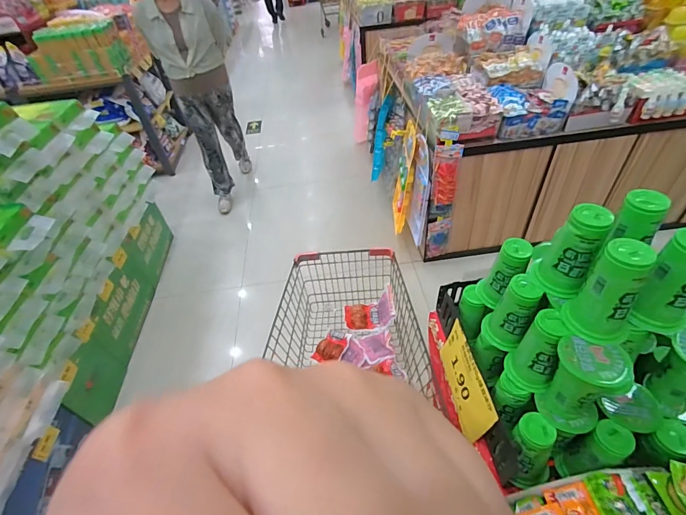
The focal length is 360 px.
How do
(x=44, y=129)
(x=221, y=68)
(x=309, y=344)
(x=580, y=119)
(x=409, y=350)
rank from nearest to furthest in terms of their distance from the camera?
(x=409, y=350) → (x=309, y=344) → (x=44, y=129) → (x=580, y=119) → (x=221, y=68)

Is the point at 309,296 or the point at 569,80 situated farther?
the point at 569,80

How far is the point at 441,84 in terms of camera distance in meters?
1.690

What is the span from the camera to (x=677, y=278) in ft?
1.548

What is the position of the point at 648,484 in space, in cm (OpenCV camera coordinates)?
(43.6, 32.4, 51.7)

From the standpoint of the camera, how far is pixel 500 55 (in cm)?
168.8

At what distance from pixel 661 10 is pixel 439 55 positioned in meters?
0.984

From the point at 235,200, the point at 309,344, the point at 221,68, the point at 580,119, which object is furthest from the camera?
the point at 235,200

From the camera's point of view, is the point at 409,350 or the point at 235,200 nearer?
the point at 409,350

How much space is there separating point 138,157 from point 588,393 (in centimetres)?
209.4

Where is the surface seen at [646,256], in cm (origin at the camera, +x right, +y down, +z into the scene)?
(37.3, -0.2, 44.5)

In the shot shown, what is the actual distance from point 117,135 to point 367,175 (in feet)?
4.913

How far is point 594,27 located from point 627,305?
1802 millimetres

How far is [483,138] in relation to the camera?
1569 millimetres

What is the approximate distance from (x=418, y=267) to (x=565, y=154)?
2.880 ft

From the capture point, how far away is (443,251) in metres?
1.981

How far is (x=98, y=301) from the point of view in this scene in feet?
4.895

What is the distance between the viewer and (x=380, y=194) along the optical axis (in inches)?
92.44

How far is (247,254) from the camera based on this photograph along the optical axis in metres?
2.238

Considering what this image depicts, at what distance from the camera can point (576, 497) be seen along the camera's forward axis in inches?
21.91

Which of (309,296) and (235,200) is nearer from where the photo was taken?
(309,296)

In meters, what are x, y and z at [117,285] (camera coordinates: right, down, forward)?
(-1.034, 0.128, 1.658)

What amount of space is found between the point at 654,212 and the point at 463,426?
0.505 m
